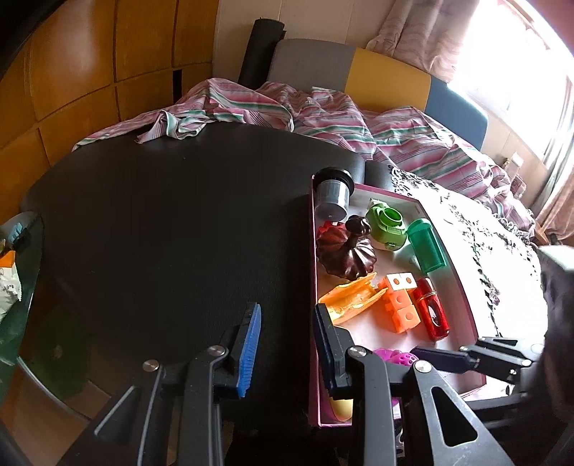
1. Depth reading at the purple bumpy toy at (395, 357)? Report lengths in inches. Just the number.
5.5
2. Depth reading at the grey cup at (332, 194)? Report lengths in inches. Just the number.
10.0
3. Depth reading at the green cylinder at (427, 247)? Report lengths in inches. Just the number.
9.0
4. Depth reading at the green round toy at (389, 226)? Report lengths in inches. Just the number.
9.4
5. Depth reading at the point at (400, 285)? Report lengths in inches. Just the number.
7.9
6. Depth reading at the red bottle at (430, 310)? Report lengths in inches. Just the number.
7.4
7. Where along the depth axis is the black table at (161, 215), counting from the camera? Report lengths in inches. Just the number.
10.2
8. farther from camera: the point at (201, 232) or the brown pumpkin at (344, 255)?
point at (201, 232)
